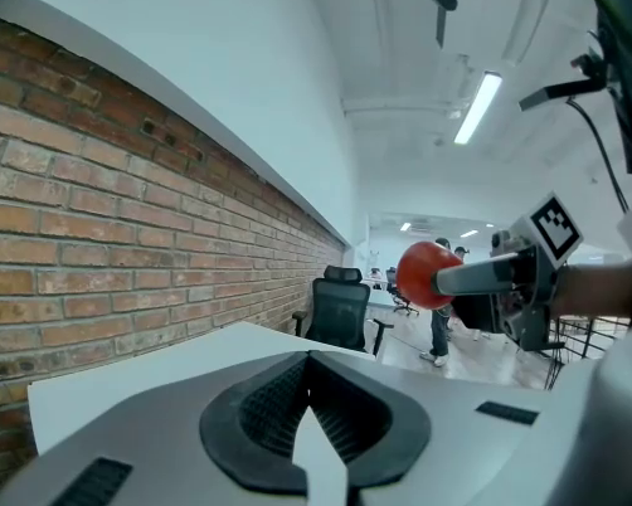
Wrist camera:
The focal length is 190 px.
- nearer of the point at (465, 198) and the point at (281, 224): The point at (281, 224).
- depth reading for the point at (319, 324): 1.4 metres.
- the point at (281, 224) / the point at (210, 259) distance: 0.5 metres.
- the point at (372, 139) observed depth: 2.6 metres.
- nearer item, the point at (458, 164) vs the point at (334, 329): The point at (334, 329).
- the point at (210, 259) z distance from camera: 0.6 metres.
